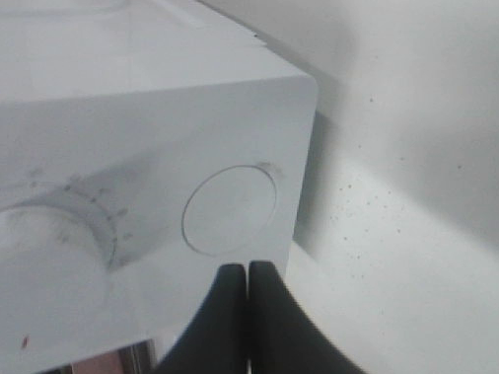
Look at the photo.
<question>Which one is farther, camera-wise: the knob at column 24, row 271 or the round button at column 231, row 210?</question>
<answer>The round button.</answer>
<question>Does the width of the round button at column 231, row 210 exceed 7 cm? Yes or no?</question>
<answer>No.</answer>
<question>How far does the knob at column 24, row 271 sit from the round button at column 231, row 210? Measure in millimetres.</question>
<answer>66 mm.</answer>
